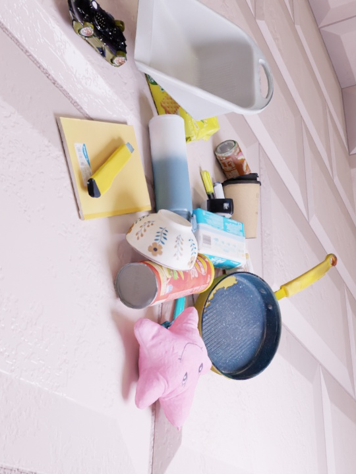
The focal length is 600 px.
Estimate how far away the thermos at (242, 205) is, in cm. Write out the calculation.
Opposite edges: (239, 176), (255, 238)
Actual size across the view ≈ 14.3 cm
Size in pixels = √((255 - 239)² + (238 - 176)²) = 64 px
Distance = focal length · actual size / size in pixels = 600 · 14.3 / 64 = 134.1 cm
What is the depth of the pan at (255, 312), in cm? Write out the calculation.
Opposite edges: (330, 253), (245, 380)
Actual size across the view ≈ 28.9 cm
Size in pixels = √((330 - 245)² + (380 - 253)²) = 153 px
Distance = focal length · actual size / size in pixels = 600 · 28.9 / 153 = 113.3 cm
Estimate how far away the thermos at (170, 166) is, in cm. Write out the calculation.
Opposite edges: (173, 114), (183, 218)
Actual size across the view ≈ 18.0 cm
Size in pixels = √((183 - 173)² + (218 - 114)²) = 104 px
Distance = focal length · actual size / size in pixels = 600 · 18.0 / 104 = 103.8 cm
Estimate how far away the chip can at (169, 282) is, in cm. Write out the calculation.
Opposite edges: (114, 288), (214, 273)
Actual size across the view ≈ 16.0 cm
Size in pixels = √((214 - 114)² + (288 - 273)²) = 101 px
Distance = focal length · actual size / size in pixels = 600 · 16.0 / 101 = 95.0 cm
